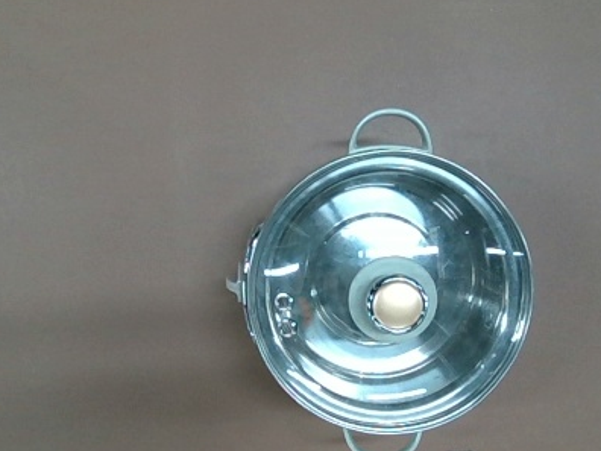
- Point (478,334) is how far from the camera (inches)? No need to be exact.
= 21
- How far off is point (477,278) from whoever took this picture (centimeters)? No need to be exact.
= 55
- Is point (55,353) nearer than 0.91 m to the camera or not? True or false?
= True.
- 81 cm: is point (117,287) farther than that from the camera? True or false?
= False.
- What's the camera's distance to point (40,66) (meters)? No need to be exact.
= 0.62
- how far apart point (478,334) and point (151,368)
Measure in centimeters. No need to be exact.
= 34
